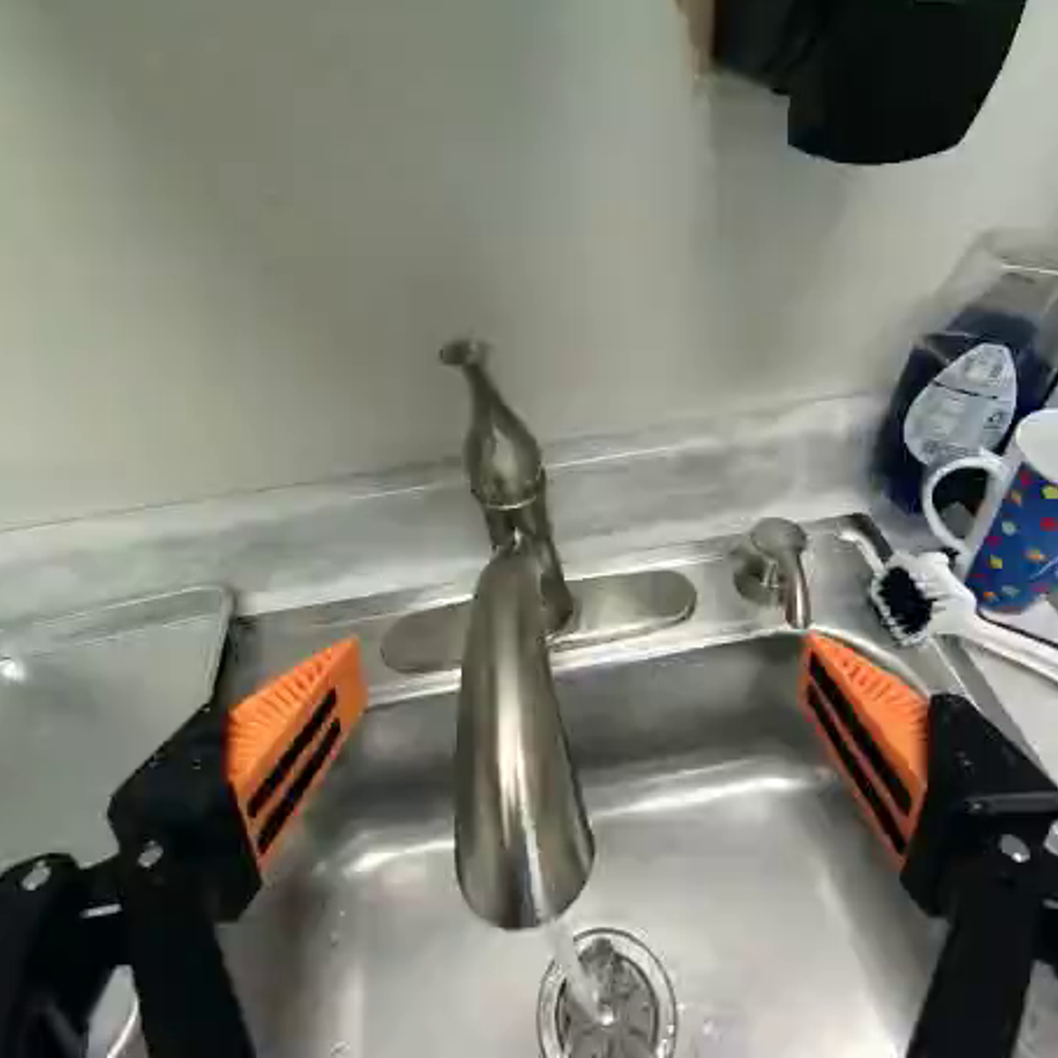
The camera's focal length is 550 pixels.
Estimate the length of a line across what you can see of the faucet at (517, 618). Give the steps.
True size: about 24.2 cm
Edge pixels: (512, 412), (526, 926)
Apparent size = sqrt((526 - 512)^2 + (926 - 412)^2) = 514 px
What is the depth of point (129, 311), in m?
0.335
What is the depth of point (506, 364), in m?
0.406
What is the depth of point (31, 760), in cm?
40.2
